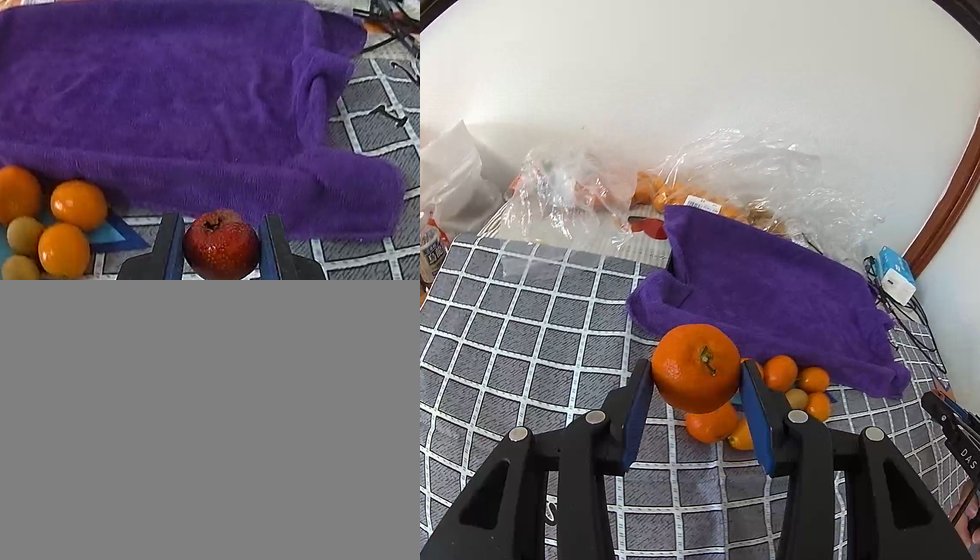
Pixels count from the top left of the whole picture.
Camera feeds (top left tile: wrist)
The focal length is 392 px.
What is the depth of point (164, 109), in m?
0.295
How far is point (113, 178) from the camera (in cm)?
22.4
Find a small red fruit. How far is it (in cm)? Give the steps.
Position in the image: (220, 245)
Edge pixels: (194, 220), (248, 274)
Apparent size = √((248 - 194)² + (274 - 220)²) = 76 px
True size ≈ 2.2 cm
Distance = focal length × true size / apparent size = 392 × 2.2 / 76 = 11.3 cm
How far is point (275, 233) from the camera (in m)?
0.103
